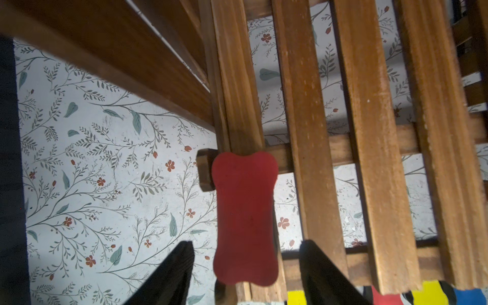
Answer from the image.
Ignore everything else; how wide is the red eraser at (244, 177)?
3.2 centimeters.
Work out how far the red eraser at (244, 177) is from the camera's viewpoint.
9.5 centimeters.
